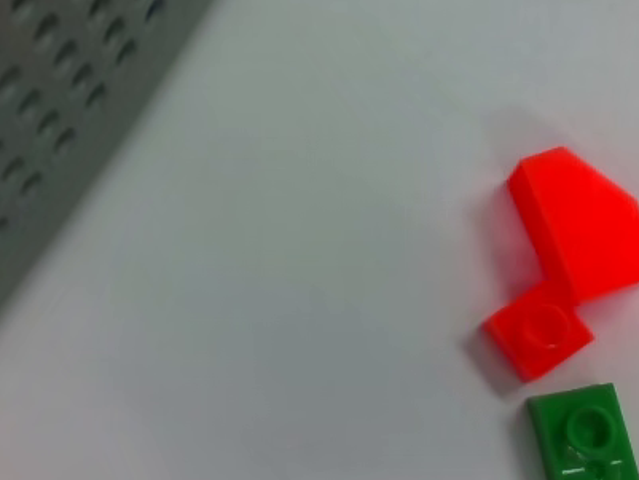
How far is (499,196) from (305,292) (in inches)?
1.87

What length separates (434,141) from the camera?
21.7 centimetres

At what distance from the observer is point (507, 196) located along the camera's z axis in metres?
0.215

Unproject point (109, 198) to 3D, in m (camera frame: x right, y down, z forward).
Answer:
(-0.047, -0.009, 0.215)

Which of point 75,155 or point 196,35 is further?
point 196,35

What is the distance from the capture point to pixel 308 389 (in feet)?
0.678

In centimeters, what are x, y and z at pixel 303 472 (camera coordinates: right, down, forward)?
(-0.3, 4.8, 20.3)

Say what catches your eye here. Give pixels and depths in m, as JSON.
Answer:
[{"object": "green block", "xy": [590, 469], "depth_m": 0.195}]

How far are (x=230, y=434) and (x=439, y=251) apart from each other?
0.195ft

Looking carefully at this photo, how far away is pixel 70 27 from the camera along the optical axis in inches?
6.19

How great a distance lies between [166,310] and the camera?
21.0 centimetres

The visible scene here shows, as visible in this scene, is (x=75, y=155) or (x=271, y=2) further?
(x=271, y=2)

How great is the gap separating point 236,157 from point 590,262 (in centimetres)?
7.9

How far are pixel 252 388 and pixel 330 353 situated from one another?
1.8 centimetres

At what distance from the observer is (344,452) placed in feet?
0.669

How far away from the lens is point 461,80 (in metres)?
0.220

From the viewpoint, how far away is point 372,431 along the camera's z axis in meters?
0.205
